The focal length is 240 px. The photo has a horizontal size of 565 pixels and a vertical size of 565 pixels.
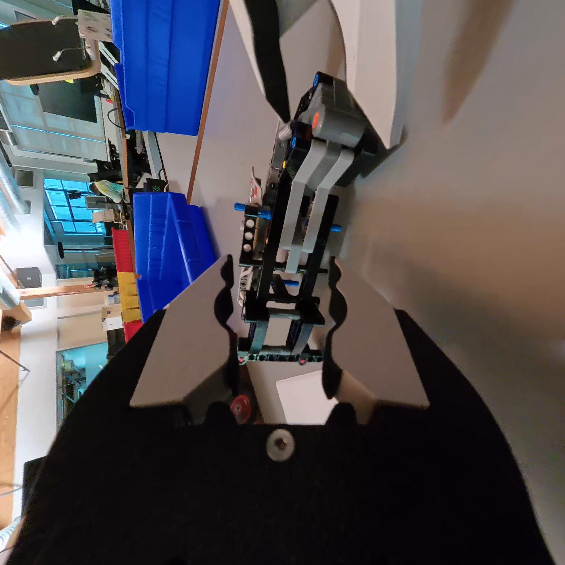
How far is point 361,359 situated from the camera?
2.88 inches

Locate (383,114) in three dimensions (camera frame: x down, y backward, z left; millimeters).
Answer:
(-60, -84, -36)

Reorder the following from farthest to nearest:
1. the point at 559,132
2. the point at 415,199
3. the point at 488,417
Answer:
the point at 415,199 → the point at 559,132 → the point at 488,417

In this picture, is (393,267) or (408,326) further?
(393,267)

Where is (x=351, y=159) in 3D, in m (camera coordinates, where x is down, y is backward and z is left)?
(-0.064, -0.123, -0.036)

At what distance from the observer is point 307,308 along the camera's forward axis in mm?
168

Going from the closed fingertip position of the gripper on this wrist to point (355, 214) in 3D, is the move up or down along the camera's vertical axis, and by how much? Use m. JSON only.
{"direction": "up", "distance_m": 0.031}

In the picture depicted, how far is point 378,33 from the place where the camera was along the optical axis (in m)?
0.07

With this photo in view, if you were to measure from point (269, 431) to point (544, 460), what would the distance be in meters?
0.12

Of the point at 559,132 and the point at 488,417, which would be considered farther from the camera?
the point at 559,132

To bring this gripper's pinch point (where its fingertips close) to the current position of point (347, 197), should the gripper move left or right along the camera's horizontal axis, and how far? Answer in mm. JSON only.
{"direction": "right", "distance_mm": 45}

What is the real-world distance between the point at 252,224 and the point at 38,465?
165.4 centimetres

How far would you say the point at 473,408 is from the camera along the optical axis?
61mm

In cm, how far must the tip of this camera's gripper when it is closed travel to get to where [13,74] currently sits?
99.8

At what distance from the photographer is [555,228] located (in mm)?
87

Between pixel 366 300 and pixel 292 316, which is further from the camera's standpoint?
pixel 292 316

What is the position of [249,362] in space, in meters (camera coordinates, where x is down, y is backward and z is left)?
(0.111, -0.329, 0.046)

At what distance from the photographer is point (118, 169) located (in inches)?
138.94

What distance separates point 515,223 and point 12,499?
25.273 feet

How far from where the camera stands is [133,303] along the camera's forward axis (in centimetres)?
169.2

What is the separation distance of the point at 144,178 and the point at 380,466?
3529 millimetres

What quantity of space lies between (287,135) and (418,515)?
0.15 metres

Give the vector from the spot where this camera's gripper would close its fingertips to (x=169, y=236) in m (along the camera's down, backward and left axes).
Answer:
(-0.080, -0.335, 0.233)

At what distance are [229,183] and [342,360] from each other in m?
0.31

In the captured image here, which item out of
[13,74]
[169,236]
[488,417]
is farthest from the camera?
[13,74]

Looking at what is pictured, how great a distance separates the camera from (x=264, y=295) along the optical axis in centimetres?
16.1

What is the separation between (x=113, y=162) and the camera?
142.20 inches
